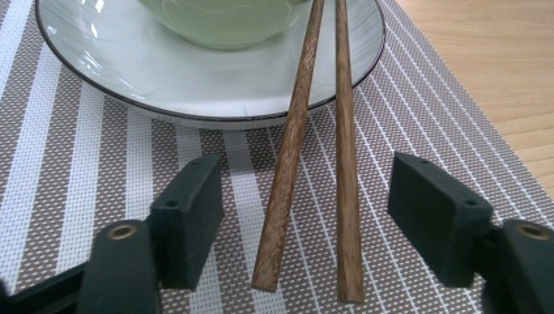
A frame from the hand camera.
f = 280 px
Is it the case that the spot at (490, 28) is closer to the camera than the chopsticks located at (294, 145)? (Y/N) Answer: N
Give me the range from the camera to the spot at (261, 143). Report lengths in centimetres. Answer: Roughly 14.4 cm from the viewpoint.
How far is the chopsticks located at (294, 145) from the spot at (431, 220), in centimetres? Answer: About 4.2 cm.
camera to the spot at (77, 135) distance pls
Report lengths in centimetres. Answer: Its depth is about 13.2 cm.
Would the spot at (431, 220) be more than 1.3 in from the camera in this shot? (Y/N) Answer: Y
